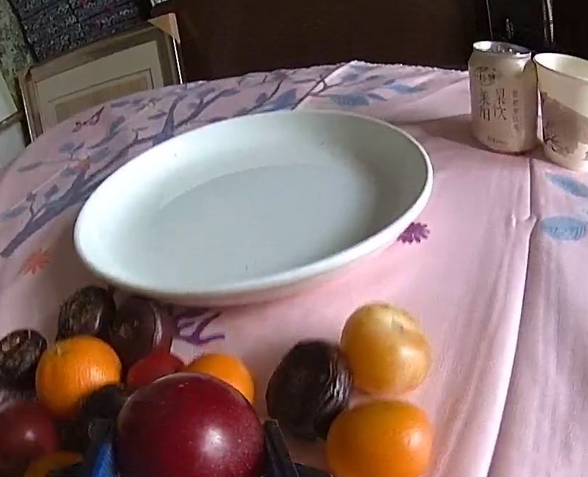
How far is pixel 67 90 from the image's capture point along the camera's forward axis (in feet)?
4.313

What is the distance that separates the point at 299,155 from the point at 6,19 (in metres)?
1.587

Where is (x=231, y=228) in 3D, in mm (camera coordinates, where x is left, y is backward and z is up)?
(44, -314, 7)

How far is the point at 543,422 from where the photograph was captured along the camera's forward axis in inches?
6.46

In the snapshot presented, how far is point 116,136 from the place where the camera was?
0.554 meters

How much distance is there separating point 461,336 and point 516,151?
0.229 metres

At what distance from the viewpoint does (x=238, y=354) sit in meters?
0.226

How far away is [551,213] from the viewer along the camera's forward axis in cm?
28.2

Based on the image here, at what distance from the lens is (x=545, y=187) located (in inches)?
12.19

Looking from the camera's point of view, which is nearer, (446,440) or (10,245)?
(446,440)

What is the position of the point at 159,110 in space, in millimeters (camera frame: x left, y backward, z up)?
(183, -598, 189)

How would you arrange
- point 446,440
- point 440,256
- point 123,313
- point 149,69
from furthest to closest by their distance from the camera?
point 149,69, point 440,256, point 123,313, point 446,440

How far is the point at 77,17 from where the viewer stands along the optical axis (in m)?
1.310

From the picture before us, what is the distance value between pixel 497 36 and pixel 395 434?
1085mm

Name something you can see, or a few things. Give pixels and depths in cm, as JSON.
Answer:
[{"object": "can", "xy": [502, 96], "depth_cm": 33.9}, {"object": "red plum", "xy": [191, 450], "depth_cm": 8.7}]

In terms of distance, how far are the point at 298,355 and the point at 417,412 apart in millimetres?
59

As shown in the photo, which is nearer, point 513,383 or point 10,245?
point 513,383

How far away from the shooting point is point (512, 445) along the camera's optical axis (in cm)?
15.9
